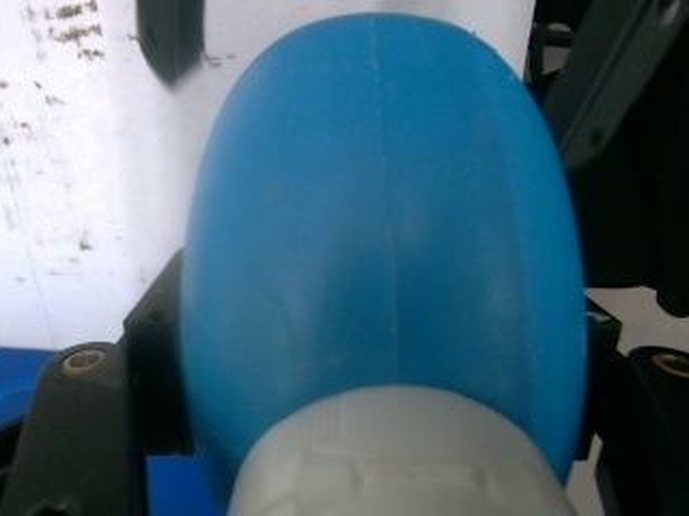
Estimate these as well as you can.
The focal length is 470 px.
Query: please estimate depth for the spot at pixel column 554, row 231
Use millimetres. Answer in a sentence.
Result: Measured from the camera, the spot at pixel column 554, row 231 is 73 millimetres away.
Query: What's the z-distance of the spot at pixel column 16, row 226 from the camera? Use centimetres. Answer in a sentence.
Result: The spot at pixel column 16, row 226 appears at a camera distance of 28.1 centimetres.
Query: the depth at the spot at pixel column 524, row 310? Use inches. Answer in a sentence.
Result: The distance from the camera to the spot at pixel column 524, row 310 is 2.7 inches.
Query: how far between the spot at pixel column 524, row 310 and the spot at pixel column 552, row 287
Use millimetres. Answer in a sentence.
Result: From the spot at pixel column 524, row 310 to the spot at pixel column 552, row 287 it is 6 millimetres.
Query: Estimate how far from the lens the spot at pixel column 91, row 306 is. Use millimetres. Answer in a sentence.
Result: The depth of the spot at pixel column 91, row 306 is 304 millimetres.
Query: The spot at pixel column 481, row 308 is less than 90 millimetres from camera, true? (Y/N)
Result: Y.
